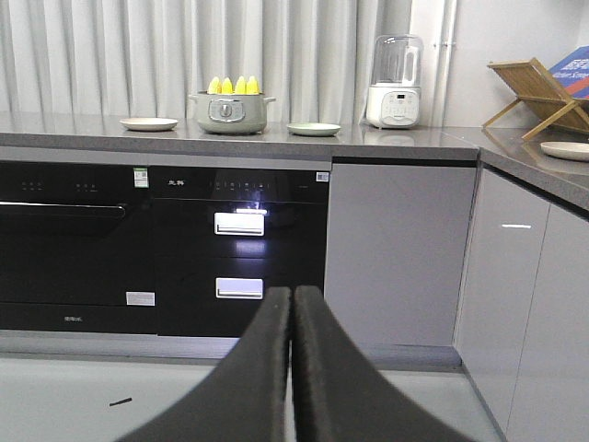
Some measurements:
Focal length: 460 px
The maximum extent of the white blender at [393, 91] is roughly 0.4 m.
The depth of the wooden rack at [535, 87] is 1.7 m.
